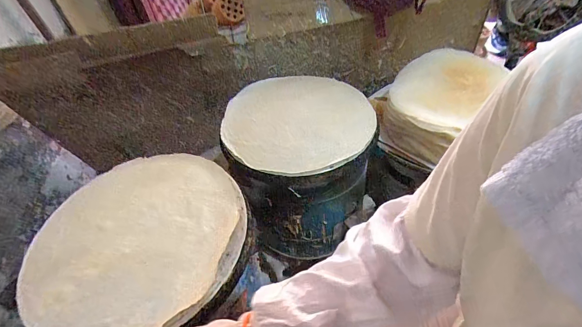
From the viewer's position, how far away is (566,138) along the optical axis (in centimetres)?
18.0

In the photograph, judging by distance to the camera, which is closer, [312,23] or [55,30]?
[312,23]

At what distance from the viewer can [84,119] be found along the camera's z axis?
44.13 inches

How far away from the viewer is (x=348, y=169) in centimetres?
74.2

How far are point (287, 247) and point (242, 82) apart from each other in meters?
0.564

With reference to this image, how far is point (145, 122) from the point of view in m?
1.187

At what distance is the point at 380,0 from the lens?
93.9 cm

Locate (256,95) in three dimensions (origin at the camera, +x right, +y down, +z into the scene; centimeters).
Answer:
(-9.5, -19.0, 89.4)

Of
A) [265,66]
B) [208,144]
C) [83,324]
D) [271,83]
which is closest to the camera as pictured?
[83,324]

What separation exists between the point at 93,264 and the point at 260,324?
0.350 meters

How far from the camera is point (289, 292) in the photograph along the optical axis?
39.3 cm

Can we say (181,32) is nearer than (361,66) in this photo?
Yes

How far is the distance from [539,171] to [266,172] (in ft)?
1.814

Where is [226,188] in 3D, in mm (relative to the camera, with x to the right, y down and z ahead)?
(-126, 49, 644)

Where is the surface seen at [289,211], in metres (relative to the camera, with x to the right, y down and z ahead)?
(-0.004, 0.117, 0.801)

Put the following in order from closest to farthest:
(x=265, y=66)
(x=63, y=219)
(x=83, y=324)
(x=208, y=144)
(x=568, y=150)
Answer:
(x=568, y=150)
(x=83, y=324)
(x=63, y=219)
(x=265, y=66)
(x=208, y=144)

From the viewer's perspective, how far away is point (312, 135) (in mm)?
760

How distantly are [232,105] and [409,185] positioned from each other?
629 millimetres

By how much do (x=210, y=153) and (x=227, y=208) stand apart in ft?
2.311

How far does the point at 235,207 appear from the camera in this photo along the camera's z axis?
0.608 m

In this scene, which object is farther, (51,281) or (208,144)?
(208,144)

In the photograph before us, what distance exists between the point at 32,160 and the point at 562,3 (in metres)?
1.881

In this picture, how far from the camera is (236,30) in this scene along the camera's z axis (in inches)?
44.35
